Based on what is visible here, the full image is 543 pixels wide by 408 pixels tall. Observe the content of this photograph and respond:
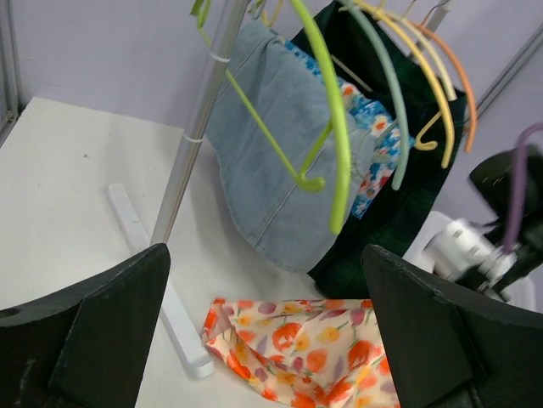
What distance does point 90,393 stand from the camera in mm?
83

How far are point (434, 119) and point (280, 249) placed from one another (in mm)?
280

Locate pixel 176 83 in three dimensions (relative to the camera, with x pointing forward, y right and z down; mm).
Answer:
(781, -228, -292)

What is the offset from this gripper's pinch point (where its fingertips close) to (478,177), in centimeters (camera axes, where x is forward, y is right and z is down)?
(21.2, 22.9, -5.2)

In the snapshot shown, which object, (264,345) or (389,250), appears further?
(389,250)

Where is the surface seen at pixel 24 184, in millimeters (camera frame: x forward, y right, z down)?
(549, -418, -37)

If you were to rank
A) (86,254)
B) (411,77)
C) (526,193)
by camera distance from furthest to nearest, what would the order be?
(411,77) → (86,254) → (526,193)

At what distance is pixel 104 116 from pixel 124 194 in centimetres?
28.9

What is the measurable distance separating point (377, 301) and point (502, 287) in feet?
0.90

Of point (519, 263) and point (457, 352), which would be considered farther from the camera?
point (519, 263)

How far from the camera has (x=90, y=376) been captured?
82 millimetres

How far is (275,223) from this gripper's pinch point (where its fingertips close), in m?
0.32

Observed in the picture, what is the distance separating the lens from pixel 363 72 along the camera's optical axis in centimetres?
58.9

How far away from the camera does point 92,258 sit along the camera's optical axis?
49.9cm

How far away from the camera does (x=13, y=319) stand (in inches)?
2.57

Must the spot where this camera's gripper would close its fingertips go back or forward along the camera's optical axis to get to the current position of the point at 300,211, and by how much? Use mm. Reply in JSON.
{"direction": "forward", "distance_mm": 298}

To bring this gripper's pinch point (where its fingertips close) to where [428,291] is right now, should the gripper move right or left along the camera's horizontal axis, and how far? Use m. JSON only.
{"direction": "right", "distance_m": 0.044}

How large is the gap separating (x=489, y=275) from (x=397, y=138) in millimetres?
229

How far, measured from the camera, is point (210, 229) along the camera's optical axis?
633 millimetres

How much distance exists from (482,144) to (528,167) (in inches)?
31.14

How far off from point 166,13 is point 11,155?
40.3cm

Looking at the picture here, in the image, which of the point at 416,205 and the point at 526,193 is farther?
the point at 416,205

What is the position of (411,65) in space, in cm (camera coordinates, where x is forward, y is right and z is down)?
(55.2, 23.4, -23.9)

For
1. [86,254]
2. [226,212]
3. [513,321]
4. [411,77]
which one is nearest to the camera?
[513,321]

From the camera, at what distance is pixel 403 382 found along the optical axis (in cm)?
10.5

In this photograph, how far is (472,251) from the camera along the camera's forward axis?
32.2 centimetres

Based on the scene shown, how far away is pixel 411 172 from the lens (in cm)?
51.8
